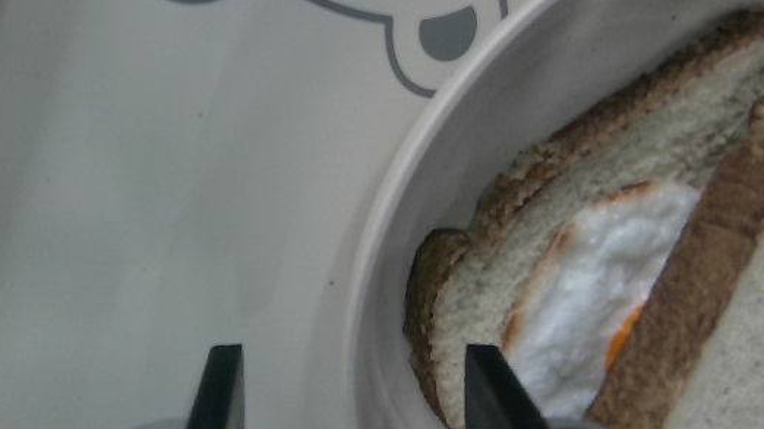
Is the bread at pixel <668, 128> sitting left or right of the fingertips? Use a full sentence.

The lateral correction needed for the bread at pixel <668, 128> is to the right.

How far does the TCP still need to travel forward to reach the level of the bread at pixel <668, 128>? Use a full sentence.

Depth-wise, along the approach, the bread at pixel <668, 128> lies in front of the fingers by 2.9 cm.

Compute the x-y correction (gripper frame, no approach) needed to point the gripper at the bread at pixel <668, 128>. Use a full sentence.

Aligning the claw with the bread at pixel <668, 128> in the gripper's frame takes 8.6 cm to the right and 5.8 cm up.

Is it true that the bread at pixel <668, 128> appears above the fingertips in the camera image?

Yes.

